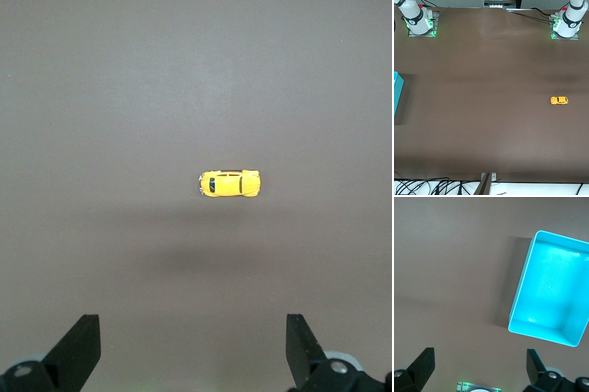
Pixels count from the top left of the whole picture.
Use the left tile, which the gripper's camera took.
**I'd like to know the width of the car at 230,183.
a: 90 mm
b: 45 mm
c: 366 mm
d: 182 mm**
b

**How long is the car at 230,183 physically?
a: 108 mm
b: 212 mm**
a

